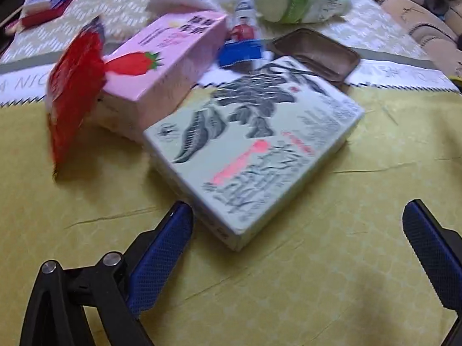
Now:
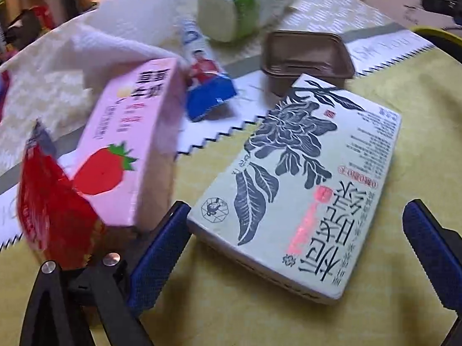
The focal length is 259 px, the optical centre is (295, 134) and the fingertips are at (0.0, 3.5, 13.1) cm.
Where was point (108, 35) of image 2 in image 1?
out of view
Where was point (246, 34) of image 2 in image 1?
[291, 22]
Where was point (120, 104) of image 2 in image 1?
[167, 30]
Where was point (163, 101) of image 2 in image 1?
[202, 39]
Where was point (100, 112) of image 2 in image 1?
[150, 31]
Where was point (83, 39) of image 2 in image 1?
out of view
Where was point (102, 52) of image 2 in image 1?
out of view
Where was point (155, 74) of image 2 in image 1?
[204, 20]
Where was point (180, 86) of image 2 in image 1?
[220, 39]
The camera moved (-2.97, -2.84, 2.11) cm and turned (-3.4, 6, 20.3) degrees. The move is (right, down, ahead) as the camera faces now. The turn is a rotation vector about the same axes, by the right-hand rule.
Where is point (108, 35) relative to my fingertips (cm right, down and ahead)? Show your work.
Match in image 1: out of view, so can't triangulate
Estimated depth ≈ 12.5 cm
Right of the camera ≈ -12.0 cm
Down from the camera ≈ -6.3 cm
From the fingertips = (right, down, depth) - fingertips = (-12.0, -6.3, 12.5) - (0.0, 3.5, 13.1) = (-12.0, -9.8, -0.6) cm
Would closing now pinch that exact spot? no
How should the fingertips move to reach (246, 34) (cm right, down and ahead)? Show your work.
Match in image 1: (291, 22)
Lens distortion: small
Corrected for the turn = (291, 22) rotated by (3.4, -6, -20.3) degrees = (221, 15)
Shift in x = 221 - 246 = -25 px
Pixels from centre = 221 - 295 = -74 px
Depth = (focal length × move right - pixels from centre × move ahead) / shift = (259 × (-2.97) - (-74) × 2.11) / (-25) = (-769.23 - (-156.14)) / (-25) = -613.09 / (-25) = 24.5 cm
Right of the camera ≈ -4.9 cm
Down from the camera ≈ -10.1 cm
From the fingertips = (right, down, depth) - fingertips = (-4.9, -10.1, 24.5) - (0.0, 3.5, 13.1) = (-4.9, -13.6, 11.4) cm
Would closing now pinch that exact spot? no
